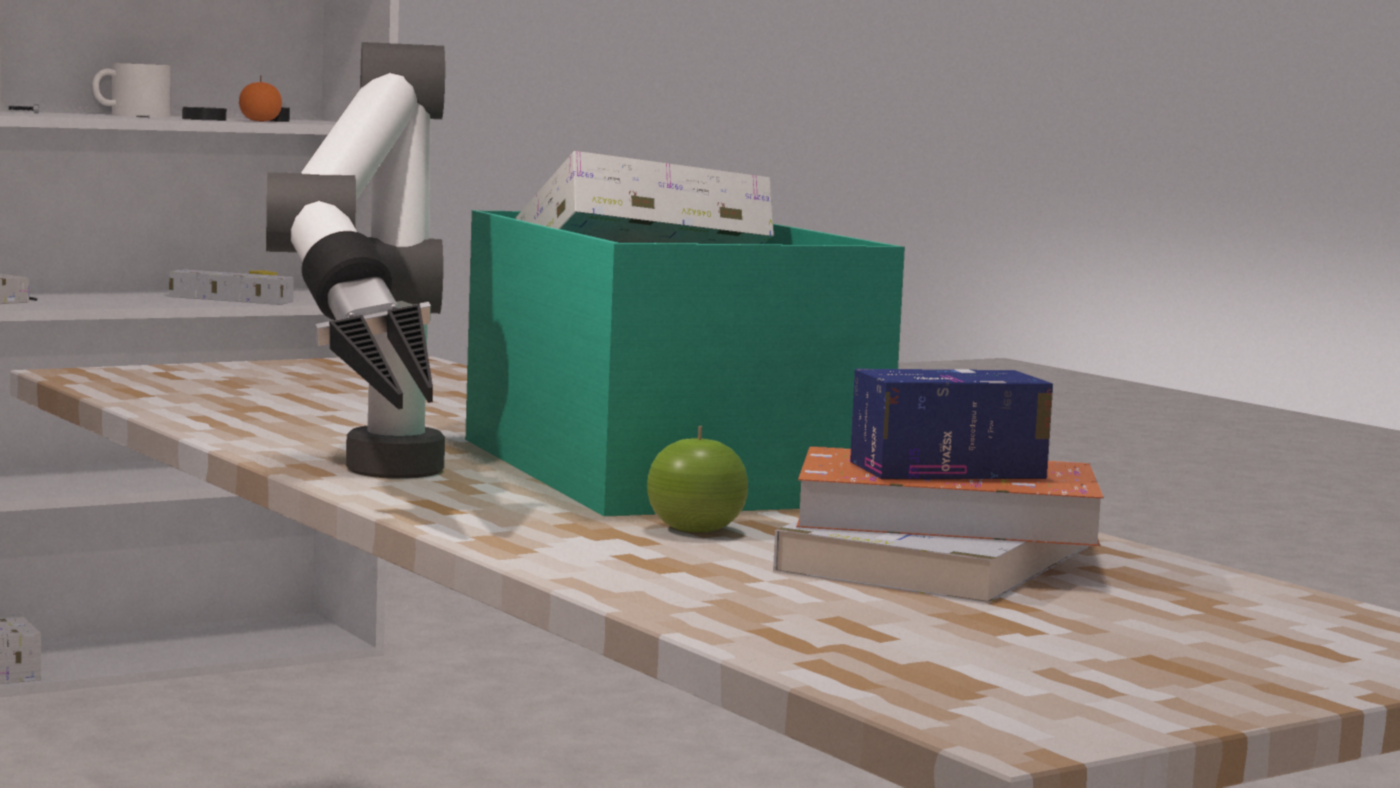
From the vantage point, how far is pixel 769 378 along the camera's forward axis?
5.985ft

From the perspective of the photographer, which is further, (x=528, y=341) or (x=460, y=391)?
(x=460, y=391)

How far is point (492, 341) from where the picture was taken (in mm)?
2046

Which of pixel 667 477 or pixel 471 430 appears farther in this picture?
pixel 471 430

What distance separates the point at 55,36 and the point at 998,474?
2340 millimetres

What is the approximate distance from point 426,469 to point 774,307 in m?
0.343

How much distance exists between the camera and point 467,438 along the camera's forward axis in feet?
6.965

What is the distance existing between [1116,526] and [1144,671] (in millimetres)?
3766

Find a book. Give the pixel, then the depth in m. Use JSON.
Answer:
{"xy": [951, 503], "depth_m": 1.603}

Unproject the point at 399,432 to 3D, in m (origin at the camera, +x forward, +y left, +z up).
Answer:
(1.921, 0.260, -0.033)

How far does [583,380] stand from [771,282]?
0.174 meters

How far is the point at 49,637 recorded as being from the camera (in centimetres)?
365.2

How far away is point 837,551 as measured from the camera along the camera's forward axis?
5.211ft

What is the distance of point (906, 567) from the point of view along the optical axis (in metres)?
1.565

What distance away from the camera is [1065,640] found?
1442 millimetres

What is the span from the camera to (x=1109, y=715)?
1270mm

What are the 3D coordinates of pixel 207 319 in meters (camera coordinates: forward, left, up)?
(3.724, 0.826, 0.125)
